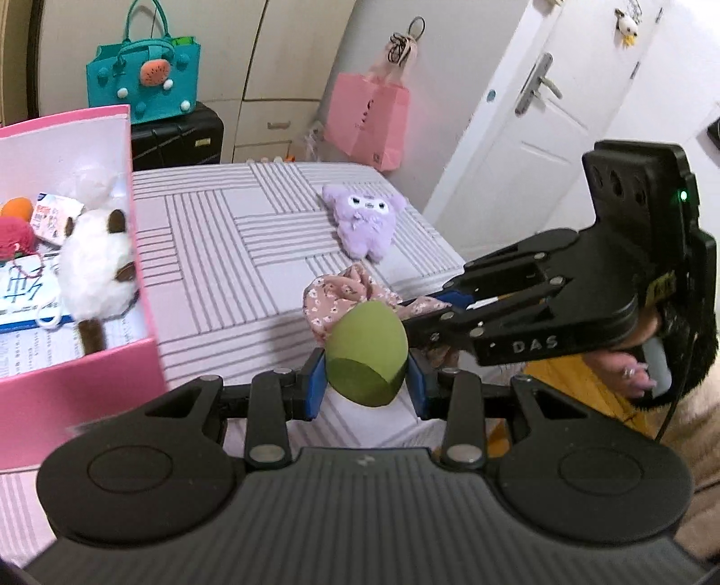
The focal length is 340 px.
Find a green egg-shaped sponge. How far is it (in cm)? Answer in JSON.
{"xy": [366, 346], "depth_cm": 13.3}
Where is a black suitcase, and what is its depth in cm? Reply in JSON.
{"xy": [191, 139], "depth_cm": 73.8}
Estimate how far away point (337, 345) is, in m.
0.14
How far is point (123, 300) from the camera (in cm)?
19.3
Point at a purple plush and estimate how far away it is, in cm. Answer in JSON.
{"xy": [366, 218], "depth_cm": 36.4}
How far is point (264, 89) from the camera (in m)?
0.98
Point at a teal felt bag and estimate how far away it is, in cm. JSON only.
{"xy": [151, 76], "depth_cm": 53.9}
